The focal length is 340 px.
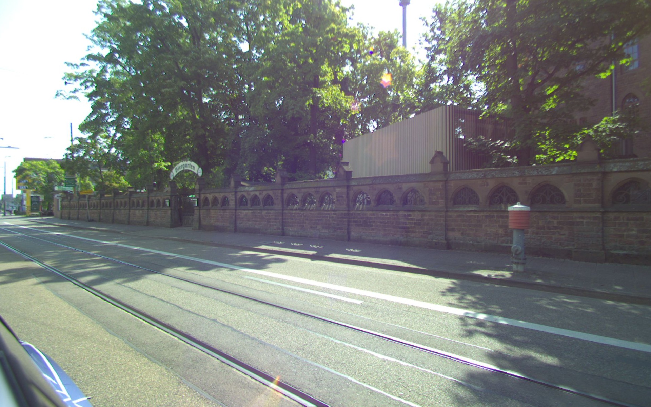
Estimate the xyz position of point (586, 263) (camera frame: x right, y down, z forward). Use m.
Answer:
(5.71, 1.27, 7.25)

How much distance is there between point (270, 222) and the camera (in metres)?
15.0

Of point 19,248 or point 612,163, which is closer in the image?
point 612,163

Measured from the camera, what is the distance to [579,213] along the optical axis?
7.73 metres

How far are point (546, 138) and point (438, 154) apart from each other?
10.2 feet

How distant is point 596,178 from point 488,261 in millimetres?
2886

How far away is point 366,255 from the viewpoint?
9.45 meters

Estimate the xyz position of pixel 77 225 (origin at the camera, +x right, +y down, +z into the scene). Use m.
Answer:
(-22.18, 2.08, 30.90)

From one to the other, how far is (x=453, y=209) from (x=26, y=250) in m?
14.8

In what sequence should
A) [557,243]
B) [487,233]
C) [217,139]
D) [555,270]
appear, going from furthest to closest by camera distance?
[217,139], [487,233], [557,243], [555,270]

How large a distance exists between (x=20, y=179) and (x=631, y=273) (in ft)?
264

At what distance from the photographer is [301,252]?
10300 millimetres

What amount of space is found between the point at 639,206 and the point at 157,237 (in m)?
18.0

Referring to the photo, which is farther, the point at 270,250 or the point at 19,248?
the point at 19,248

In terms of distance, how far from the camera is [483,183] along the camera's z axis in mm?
9102

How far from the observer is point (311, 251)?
10596 mm

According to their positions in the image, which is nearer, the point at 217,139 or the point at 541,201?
the point at 541,201

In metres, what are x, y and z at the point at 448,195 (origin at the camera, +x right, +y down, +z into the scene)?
(3.70, -0.20, 9.78)

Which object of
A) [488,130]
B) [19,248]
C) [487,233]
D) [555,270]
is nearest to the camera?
[555,270]

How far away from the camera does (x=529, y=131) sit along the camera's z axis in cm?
1073

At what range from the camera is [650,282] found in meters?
5.80

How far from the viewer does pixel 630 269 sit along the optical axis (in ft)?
21.9

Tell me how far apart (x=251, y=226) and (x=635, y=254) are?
13237 mm
